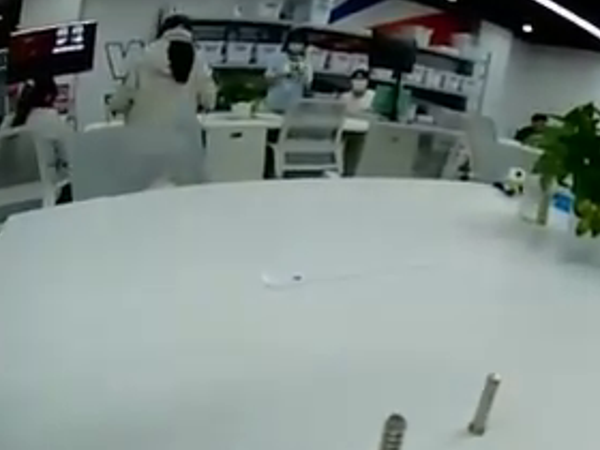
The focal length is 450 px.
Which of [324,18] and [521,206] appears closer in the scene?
[521,206]

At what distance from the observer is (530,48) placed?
6456 mm

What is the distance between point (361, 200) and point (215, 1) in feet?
17.33

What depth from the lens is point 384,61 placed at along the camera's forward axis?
4230mm

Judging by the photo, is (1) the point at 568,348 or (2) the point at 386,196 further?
(2) the point at 386,196

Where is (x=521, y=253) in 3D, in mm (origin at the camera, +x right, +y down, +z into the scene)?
(427, 42, 810)

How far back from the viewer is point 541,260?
0.79 meters

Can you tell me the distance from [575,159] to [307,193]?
24.01 inches

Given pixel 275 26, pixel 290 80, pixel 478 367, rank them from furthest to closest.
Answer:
pixel 275 26
pixel 290 80
pixel 478 367

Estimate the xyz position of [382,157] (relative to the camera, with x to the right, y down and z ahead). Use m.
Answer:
(0.580, -0.507, 3.295)

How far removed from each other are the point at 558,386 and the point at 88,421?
464 millimetres

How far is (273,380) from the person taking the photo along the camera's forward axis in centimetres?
40.0

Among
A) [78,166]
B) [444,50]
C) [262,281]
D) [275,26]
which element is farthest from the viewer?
[444,50]

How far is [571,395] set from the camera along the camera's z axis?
0.38m

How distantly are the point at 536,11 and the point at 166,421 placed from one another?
279.71 inches

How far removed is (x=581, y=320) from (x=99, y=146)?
1213mm

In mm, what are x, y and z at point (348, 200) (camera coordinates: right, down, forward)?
(111, -58, 1068)

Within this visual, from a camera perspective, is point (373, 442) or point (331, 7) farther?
point (331, 7)

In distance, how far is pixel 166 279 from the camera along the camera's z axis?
23.96 inches

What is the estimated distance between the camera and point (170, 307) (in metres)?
0.53

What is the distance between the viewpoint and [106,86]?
5245 millimetres

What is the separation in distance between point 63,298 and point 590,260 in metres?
0.99

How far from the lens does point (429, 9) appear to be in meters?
6.02
